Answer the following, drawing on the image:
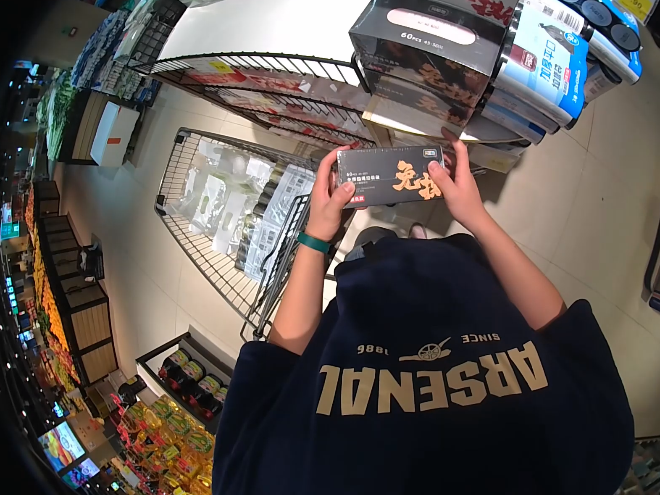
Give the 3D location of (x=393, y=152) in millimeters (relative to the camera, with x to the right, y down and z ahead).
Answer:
(89, -139, 351)

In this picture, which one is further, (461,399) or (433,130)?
(433,130)

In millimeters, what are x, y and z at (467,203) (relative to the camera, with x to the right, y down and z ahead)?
(202, -67, 340)

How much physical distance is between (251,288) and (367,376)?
0.665m

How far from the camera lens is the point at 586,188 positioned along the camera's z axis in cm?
89.4

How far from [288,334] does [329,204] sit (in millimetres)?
203

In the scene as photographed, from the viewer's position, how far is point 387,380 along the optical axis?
20.7 cm

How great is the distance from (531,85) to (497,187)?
1137 mm

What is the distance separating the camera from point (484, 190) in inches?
43.46

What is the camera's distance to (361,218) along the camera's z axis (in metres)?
1.371

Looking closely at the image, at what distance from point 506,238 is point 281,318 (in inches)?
14.65

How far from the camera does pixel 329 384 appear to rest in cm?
22.1

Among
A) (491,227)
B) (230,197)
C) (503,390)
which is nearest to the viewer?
(503,390)

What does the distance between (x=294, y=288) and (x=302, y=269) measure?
0.031 metres

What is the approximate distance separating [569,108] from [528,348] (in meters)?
0.271

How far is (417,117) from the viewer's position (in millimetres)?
358

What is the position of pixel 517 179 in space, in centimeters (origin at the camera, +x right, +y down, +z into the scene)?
(98.3, -37.0, 107.3)

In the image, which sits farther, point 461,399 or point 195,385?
point 195,385

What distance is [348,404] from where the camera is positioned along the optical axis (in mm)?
193

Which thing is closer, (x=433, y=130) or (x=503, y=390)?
(x=503, y=390)

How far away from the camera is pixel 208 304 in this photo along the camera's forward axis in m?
1.618

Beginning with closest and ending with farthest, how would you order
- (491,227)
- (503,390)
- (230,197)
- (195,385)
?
(503,390)
(491,227)
(230,197)
(195,385)

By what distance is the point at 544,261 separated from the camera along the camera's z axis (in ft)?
3.483
